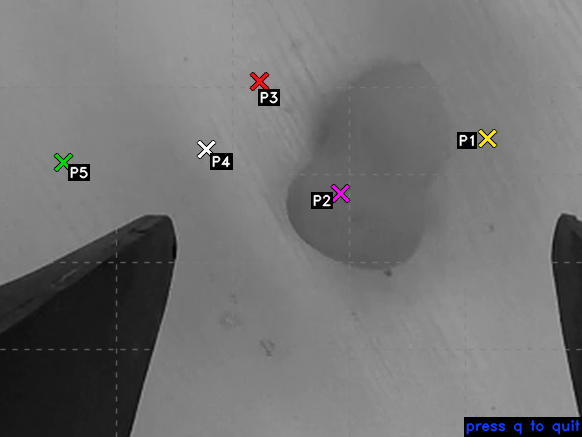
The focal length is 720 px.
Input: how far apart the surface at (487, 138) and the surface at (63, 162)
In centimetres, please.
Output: around 13.5 cm
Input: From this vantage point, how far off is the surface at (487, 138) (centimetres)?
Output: around 20.5 cm
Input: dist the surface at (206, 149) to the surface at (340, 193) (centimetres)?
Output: around 5.8 cm
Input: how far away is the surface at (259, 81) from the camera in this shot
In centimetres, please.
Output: around 21.7 cm
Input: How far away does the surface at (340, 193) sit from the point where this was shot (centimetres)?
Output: around 18.7 cm
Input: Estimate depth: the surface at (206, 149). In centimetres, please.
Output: around 22.8 cm
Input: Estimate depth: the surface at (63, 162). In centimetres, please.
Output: around 24.1 cm
